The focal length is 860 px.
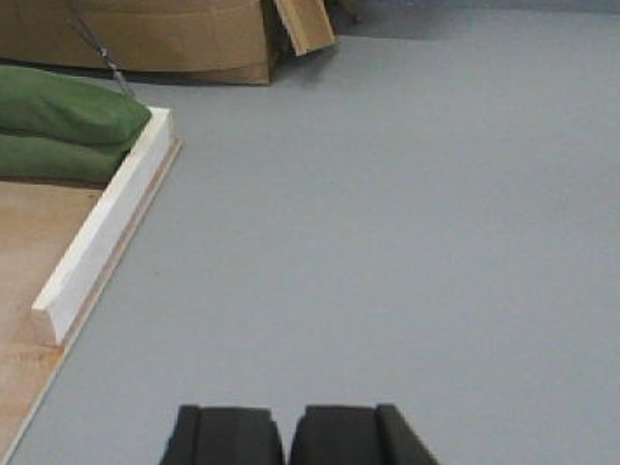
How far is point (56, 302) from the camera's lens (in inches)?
53.24

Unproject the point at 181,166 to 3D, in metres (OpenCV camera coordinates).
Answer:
(-0.271, -0.140, 1.823)

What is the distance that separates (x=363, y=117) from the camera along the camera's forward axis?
198.4cm

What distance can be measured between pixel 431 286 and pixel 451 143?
491 mm

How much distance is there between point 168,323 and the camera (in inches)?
56.41

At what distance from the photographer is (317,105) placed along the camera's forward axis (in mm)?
2032

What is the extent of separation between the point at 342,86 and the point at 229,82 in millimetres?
278

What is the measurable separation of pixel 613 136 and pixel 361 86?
0.591m

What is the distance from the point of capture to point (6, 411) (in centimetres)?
126.1

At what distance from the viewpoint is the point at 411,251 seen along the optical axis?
1583 mm

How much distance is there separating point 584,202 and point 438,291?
0.411 meters

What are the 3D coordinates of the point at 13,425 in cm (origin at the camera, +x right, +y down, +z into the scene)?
(-43.0, 28.0, 124.1)

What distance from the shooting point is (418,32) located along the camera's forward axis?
2354mm

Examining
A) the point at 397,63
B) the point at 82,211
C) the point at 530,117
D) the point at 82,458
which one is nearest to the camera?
the point at 82,458

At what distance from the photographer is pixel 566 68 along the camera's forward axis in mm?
2165

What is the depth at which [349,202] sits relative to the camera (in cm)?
171.1

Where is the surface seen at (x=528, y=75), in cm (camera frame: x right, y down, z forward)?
(53.4, -38.4, 214.2)

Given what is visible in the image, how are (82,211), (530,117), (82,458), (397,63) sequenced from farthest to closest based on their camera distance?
(397,63) → (530,117) → (82,211) → (82,458)

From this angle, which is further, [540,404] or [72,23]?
[72,23]

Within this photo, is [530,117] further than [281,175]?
Yes

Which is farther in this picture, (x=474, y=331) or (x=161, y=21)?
(x=161, y=21)

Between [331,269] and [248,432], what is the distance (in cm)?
141.3

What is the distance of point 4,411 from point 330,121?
1009mm
